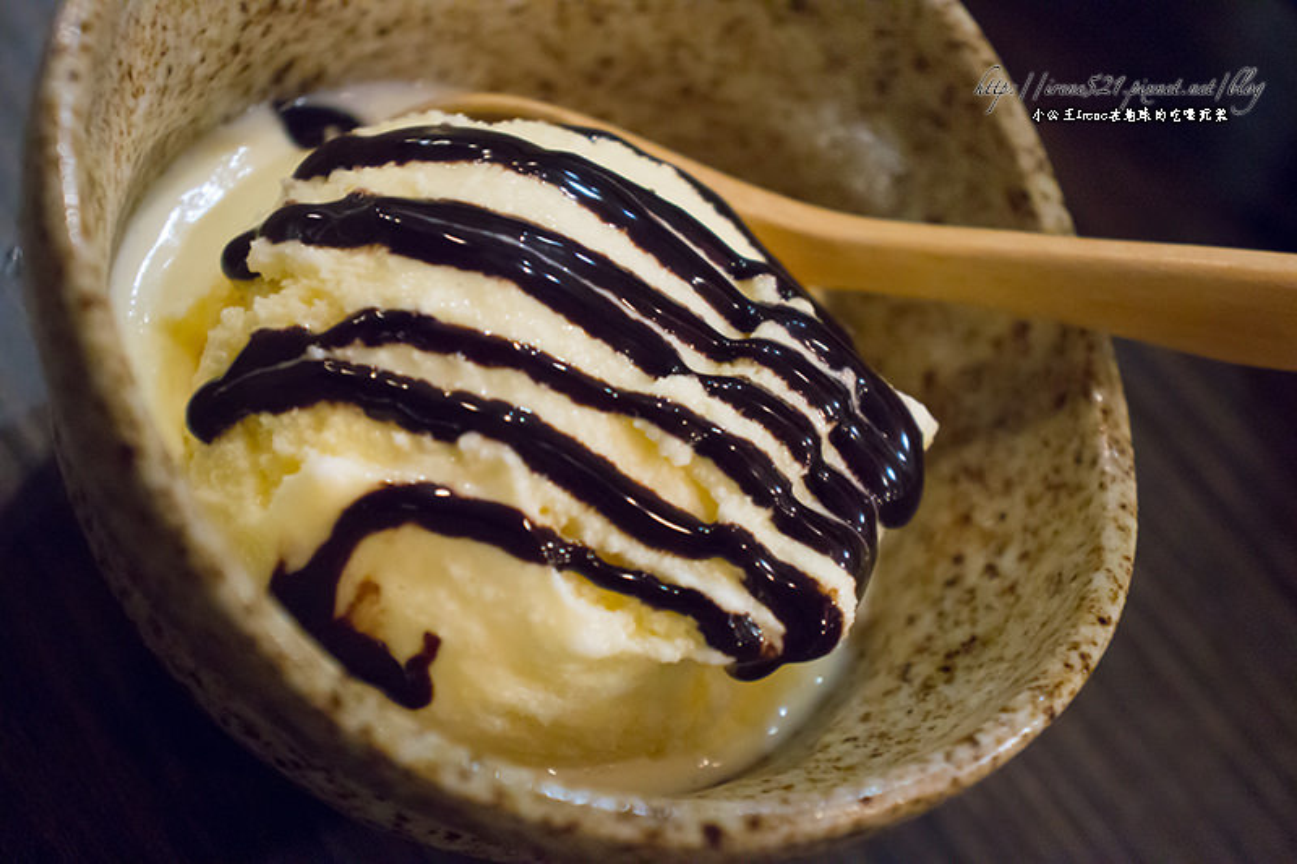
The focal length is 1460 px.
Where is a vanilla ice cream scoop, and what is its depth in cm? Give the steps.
Location: (540, 443)
Edge pixels: (229, 248), (845, 631)
Size in pixels = √((845 - 229)² + (631 - 248)²) = 725 px
Real size ≈ 5.8 cm
Depth = focal length × real size / size in pixels = 1460 × 5.8 / 725 = 11.7 cm
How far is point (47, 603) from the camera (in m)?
0.132
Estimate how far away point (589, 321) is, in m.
0.118
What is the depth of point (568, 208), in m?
0.123
